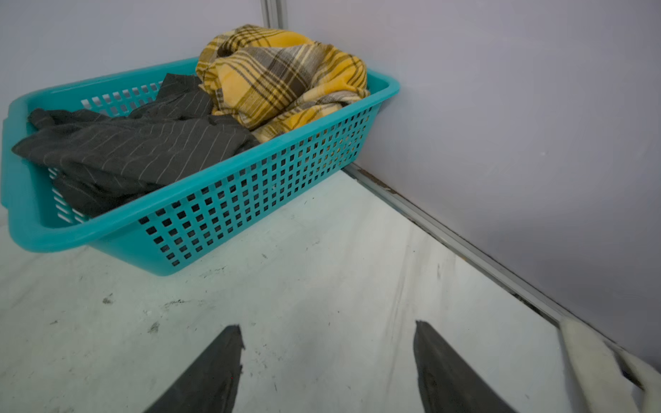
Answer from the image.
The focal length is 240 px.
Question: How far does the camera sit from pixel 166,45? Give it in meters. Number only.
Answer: 0.343

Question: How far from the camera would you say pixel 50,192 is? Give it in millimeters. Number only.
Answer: 161

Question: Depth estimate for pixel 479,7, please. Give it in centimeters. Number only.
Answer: 20.8

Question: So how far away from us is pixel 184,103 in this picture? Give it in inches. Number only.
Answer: 11.8

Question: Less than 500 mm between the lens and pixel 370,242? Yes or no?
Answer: Yes.

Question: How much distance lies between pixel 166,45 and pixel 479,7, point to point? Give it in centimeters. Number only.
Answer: 40.2

